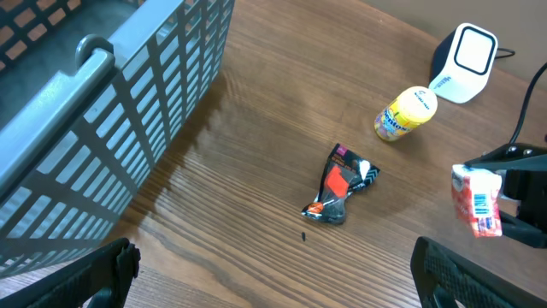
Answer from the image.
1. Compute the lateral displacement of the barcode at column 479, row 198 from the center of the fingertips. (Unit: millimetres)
Right: 207mm
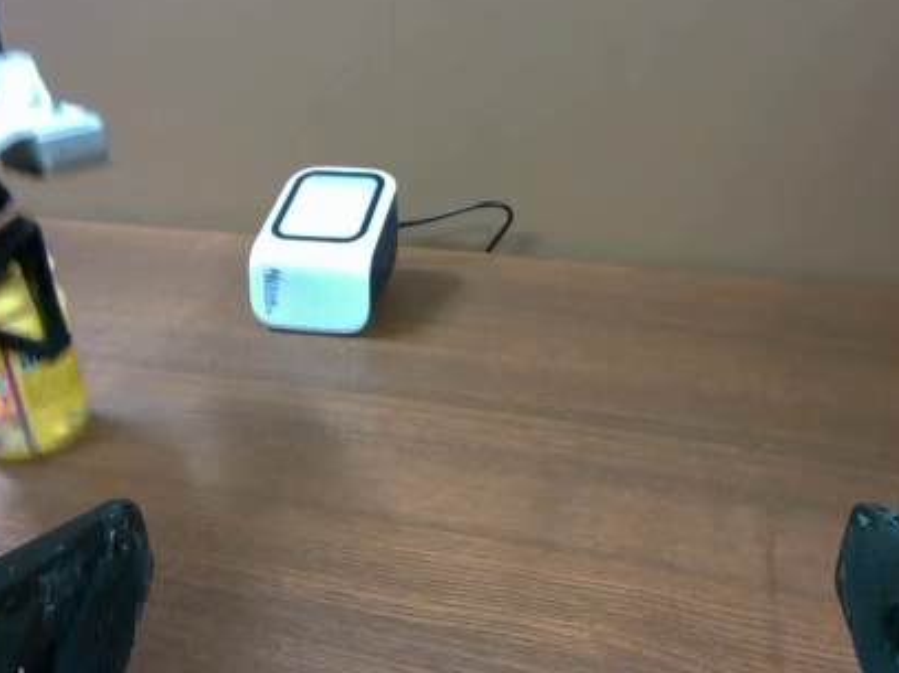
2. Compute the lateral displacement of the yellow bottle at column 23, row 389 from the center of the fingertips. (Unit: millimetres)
Left: 250mm
